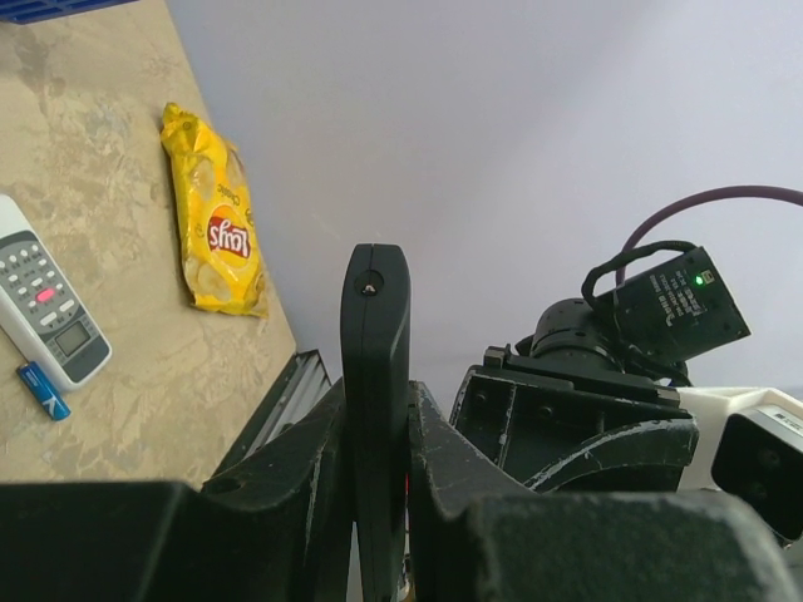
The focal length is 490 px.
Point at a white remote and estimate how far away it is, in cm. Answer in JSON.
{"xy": [45, 319], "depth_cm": 31.8}
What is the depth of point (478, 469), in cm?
8.0
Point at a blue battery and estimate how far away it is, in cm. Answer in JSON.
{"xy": [31, 375], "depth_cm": 31.0}
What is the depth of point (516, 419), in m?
0.22
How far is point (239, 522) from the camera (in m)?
0.04
